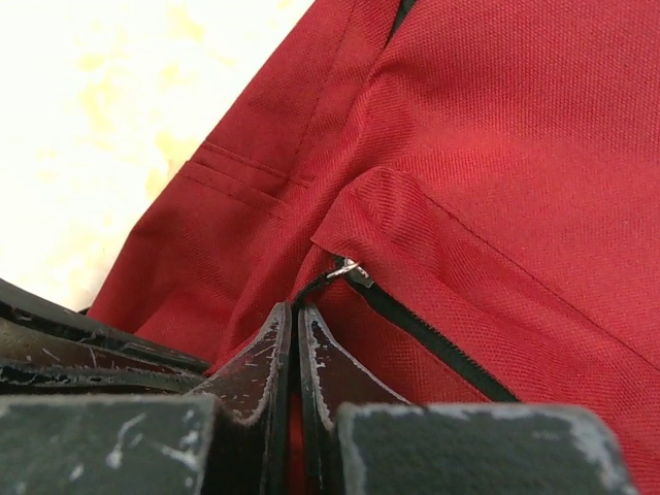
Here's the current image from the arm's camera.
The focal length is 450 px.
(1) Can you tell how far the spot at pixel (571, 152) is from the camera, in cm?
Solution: About 15.4cm from the camera.
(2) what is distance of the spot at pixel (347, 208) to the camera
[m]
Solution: Around 0.147m.
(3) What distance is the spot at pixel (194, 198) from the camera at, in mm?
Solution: Roughly 181mm from the viewpoint.
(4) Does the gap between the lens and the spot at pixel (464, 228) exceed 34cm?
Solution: no
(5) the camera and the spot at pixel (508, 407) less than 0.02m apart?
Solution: no
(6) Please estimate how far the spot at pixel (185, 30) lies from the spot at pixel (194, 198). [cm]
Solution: Approximately 13.4cm.
